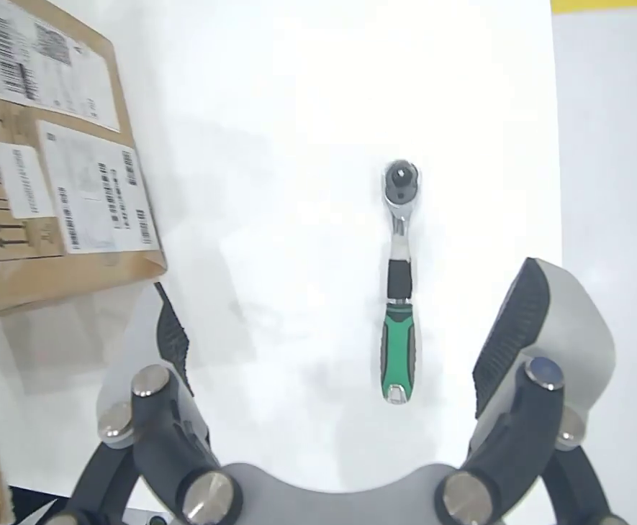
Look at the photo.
- So how far away from us is the point at [312, 237] in this picture?
[A] 1282 mm [B] 156 mm [C] 315 mm [D] 636 mm
- C
- From the camera, how far is the point at [324, 49]?
[A] 292 mm [B] 593 mm
- A
- Please verify whether the lens is less than 140 mm from the point at [297, 105].
[A] No [B] Yes
- A
- How far from the camera would you say the point at [483, 12] is?
[A] 80 mm [B] 256 mm [C] 143 mm
- B
- How far is the point at [312, 237] to the point at [163, 57]?
[A] 227 mm [B] 487 mm [C] 713 mm [D] 332 mm
- A
- Tell me how far it is between the point at [324, 49] and the point at [483, 12].
[A] 79 mm [B] 137 mm
- B
- How far away does the point at [163, 57] sit from the point where this was shot?
[A] 527 mm [B] 207 mm [C] 331 mm
- C
